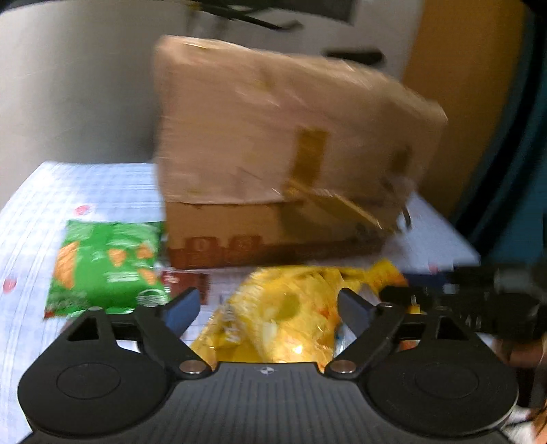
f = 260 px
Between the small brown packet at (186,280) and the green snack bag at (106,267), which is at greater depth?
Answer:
the small brown packet
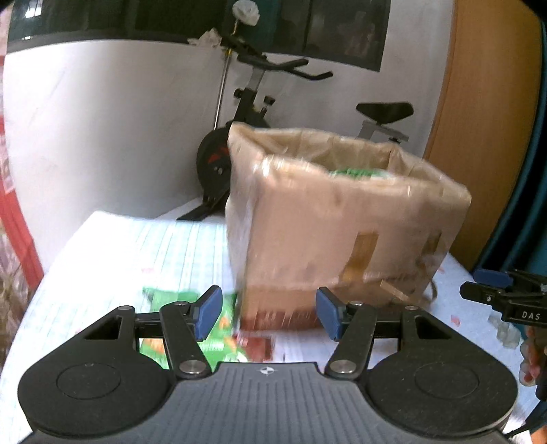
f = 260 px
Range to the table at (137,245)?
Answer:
17.3 inches
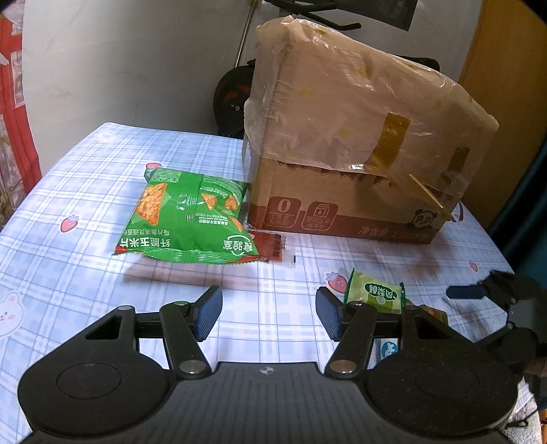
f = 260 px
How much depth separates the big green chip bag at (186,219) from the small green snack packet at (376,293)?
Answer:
1.4 inches
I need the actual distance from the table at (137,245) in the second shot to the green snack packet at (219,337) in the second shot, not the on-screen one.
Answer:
11.1 inches
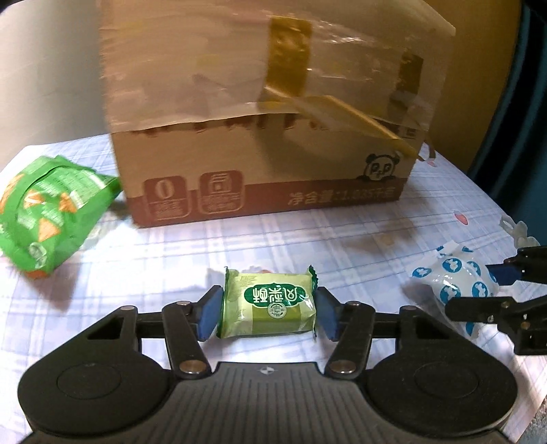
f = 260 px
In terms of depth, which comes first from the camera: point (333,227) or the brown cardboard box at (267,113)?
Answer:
the brown cardboard box at (267,113)
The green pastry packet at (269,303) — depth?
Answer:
5.7 inches
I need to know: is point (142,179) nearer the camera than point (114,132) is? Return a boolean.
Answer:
false
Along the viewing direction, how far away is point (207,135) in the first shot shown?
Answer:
6.9 inches
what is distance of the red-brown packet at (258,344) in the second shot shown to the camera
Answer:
12.2 inches
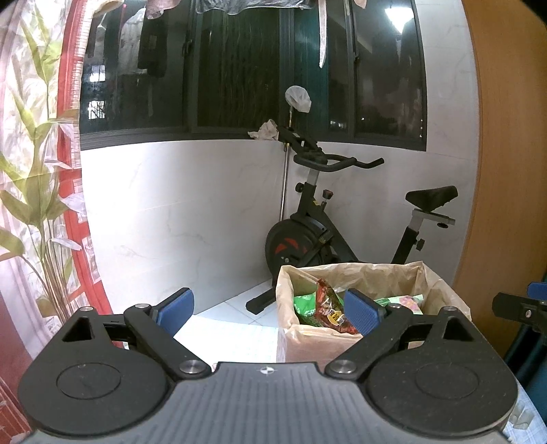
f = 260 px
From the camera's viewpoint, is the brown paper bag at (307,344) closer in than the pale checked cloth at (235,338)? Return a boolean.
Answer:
true
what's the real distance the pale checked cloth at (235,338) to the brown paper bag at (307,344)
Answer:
13.8 inches
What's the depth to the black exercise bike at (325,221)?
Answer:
51.0 inches
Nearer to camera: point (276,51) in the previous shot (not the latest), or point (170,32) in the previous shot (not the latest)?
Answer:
point (170,32) in the previous shot (not the latest)
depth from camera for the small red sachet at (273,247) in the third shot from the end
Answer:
11.2 inches
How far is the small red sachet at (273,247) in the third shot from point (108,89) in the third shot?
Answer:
41.4 inches
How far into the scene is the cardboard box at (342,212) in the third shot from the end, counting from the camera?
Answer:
11.4 inches
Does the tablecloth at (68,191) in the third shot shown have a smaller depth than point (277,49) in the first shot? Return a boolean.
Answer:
true
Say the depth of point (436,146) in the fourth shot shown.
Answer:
22.3 inches
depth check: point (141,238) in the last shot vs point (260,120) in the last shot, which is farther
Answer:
point (260,120) in the last shot
